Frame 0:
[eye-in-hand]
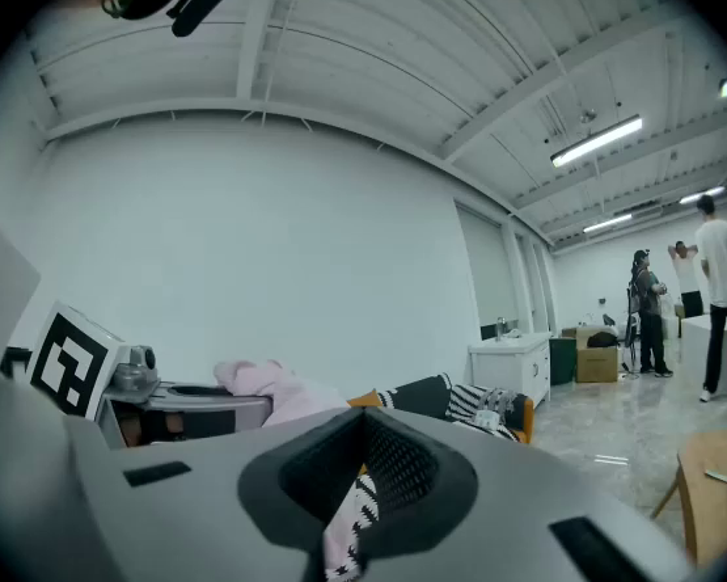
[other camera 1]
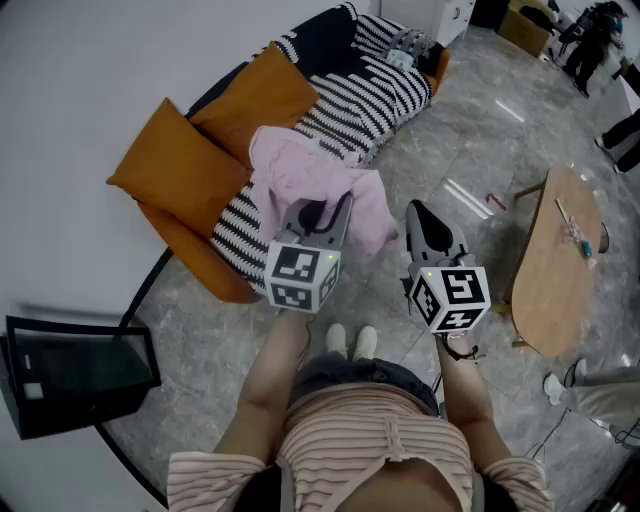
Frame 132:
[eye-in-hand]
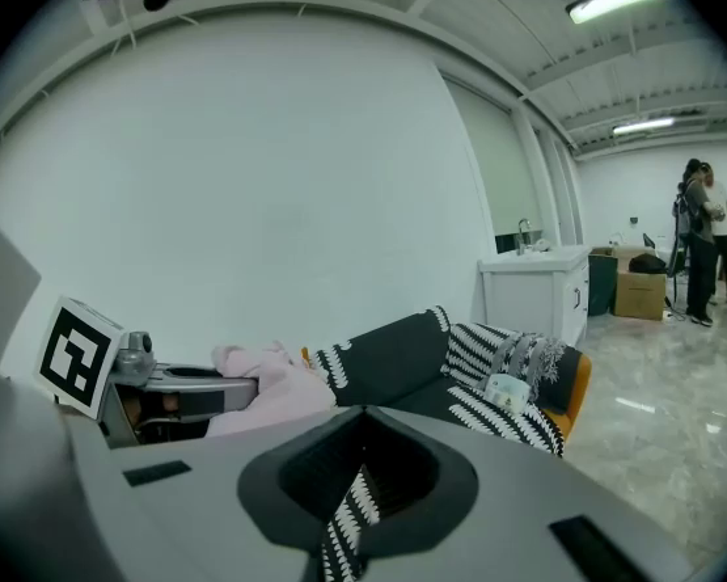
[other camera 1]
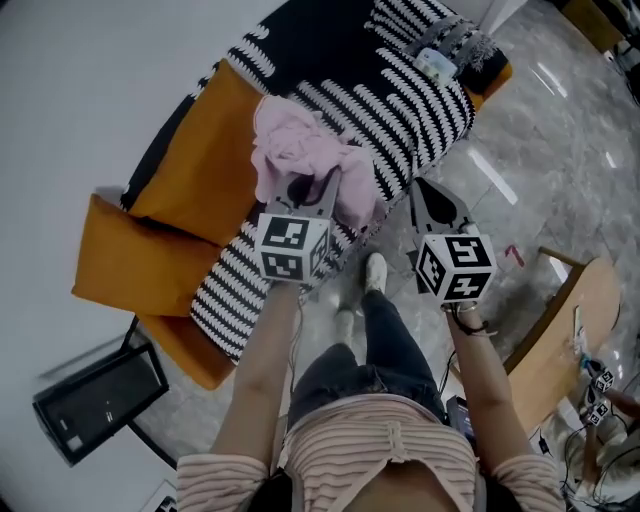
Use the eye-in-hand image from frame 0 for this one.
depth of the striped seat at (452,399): 1.21m
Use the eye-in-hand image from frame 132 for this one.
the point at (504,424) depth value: 0.42m
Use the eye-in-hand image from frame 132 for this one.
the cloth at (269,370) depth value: 0.18m
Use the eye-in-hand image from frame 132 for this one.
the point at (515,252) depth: 1.15m
